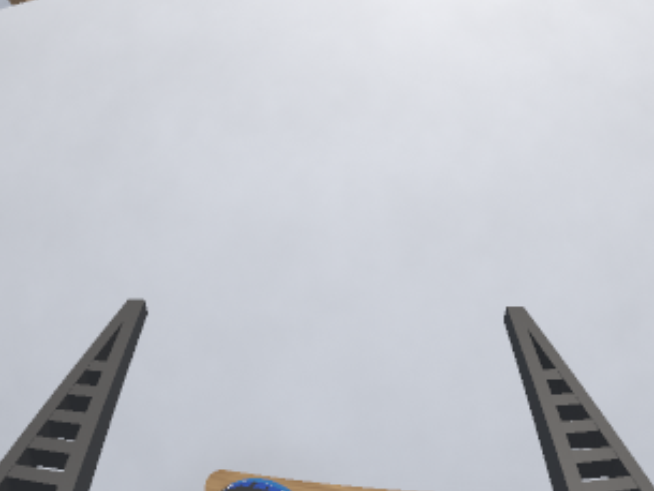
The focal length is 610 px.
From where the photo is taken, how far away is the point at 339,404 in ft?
1.155

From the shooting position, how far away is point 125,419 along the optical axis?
355mm

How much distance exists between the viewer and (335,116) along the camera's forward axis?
396 millimetres

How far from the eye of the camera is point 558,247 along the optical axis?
36.8 cm

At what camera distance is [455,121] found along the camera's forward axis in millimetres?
391

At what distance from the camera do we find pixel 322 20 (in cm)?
41.5

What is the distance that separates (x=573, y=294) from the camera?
360 mm

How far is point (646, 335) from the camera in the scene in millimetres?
351
